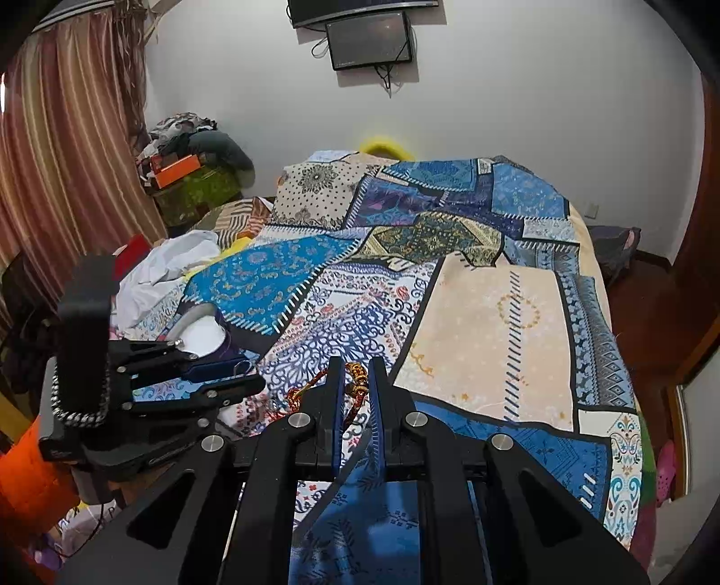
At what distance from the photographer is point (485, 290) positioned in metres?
0.30

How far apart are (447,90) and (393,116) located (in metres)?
0.32

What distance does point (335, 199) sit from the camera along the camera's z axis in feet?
2.11

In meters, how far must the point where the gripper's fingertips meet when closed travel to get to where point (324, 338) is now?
0.12

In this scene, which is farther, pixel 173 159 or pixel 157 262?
pixel 173 159

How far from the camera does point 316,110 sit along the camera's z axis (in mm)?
1281

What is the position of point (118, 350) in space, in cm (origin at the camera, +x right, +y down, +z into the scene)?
(-17.7, 4.0, 15.4)

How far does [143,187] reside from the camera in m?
1.36

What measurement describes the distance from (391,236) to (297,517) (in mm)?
439

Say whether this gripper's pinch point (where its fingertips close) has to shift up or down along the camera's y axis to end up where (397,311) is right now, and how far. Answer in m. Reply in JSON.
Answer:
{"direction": "up", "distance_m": 0.023}

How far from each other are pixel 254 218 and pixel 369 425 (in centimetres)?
105.5

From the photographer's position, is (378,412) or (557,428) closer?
(378,412)

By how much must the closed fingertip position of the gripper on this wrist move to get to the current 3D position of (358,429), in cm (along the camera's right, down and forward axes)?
(0.5, 5.9, 5.7)

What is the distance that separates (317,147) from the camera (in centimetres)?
145.2

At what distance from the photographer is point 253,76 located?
118.3 cm

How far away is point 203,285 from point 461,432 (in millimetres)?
407

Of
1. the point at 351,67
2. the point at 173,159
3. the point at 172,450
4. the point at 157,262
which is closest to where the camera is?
the point at 172,450

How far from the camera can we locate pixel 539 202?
0.53 meters

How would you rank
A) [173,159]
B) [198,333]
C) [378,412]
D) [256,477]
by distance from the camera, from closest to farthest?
1. [256,477]
2. [378,412]
3. [198,333]
4. [173,159]

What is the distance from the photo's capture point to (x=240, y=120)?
1417 mm

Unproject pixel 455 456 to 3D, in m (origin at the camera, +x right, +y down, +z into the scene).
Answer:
(0.028, 0.042, 0.061)

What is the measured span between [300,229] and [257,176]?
4.426 ft

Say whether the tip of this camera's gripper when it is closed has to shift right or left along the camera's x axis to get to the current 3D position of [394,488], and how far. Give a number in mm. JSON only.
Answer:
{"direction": "right", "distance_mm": 25}

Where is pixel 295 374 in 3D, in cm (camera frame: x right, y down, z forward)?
(-4.7, 6.6, 23.1)

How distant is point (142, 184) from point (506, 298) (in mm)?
2052

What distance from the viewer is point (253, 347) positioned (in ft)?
1.05

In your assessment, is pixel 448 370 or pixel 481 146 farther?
pixel 481 146
